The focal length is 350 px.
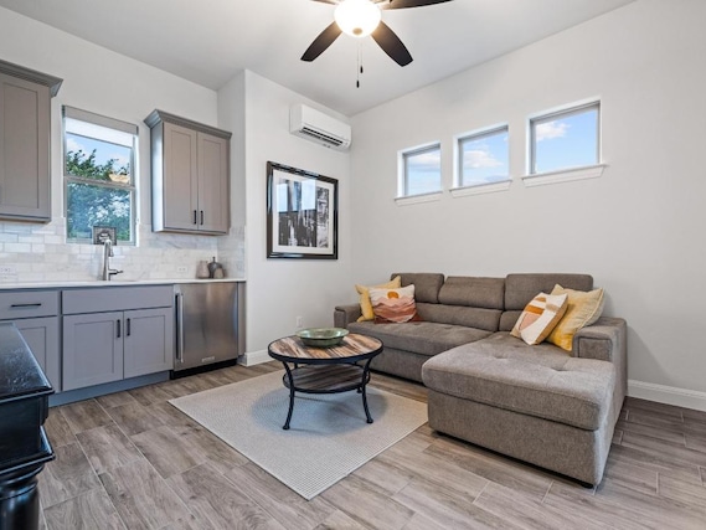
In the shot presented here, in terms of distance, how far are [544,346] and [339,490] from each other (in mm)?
1698

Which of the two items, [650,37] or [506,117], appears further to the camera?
[506,117]

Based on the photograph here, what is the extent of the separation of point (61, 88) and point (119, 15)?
0.84 m

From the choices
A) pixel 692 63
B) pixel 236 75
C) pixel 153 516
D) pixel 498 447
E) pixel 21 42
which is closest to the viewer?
pixel 153 516

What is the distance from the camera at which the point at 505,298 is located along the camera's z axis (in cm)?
320

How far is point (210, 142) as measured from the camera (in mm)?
3817

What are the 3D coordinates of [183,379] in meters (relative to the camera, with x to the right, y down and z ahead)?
(-1.57, 1.06, 3.32)

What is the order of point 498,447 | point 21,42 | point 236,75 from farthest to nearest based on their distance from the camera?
1. point 236,75
2. point 21,42
3. point 498,447

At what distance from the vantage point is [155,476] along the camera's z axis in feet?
5.88

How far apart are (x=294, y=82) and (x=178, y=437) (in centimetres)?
363

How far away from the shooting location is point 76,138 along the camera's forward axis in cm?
332

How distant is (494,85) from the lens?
3.49m

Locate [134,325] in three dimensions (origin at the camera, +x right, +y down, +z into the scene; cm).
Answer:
(-184, 51, 304)

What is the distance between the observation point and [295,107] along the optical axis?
4104 mm

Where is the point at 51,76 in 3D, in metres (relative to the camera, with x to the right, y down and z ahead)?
(-2.30, -1.44, 2.77)

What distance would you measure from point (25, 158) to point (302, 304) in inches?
108

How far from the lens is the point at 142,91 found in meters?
3.64

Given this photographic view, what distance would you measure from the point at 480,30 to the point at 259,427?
11.9 ft

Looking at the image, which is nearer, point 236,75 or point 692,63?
point 692,63

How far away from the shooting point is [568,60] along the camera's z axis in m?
3.03

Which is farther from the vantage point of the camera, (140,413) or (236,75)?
(236,75)

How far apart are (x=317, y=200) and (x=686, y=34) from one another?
11.9ft

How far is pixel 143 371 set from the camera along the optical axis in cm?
307
